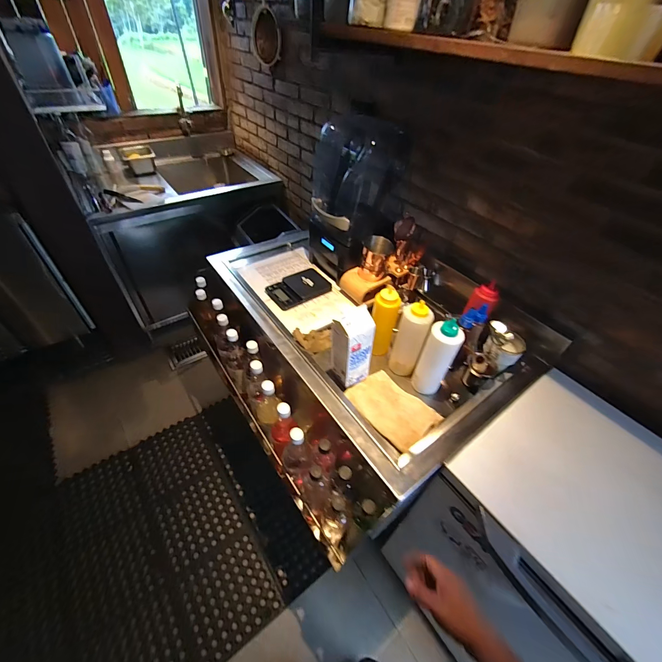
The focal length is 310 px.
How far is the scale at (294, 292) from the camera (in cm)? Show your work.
Edge pixels: (271, 299), (324, 277)
Actual span ≈ 19.1 cm
Span in pixels = √((324 - 271)² + (299 - 277)²) = 57 px
Distance = focal length × actual span / span in pixels = 310 × 19.1 / 57 = 103.9 cm
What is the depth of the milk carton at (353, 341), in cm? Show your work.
Edge pixels: (353, 307), (353, 386)
Actual span ≈ 19.1 cm
Span in pixels = 386 - 307 = 79 px
Distance = focal length × actual span / span in pixels = 310 × 19.1 / 79 = 74.9 cm
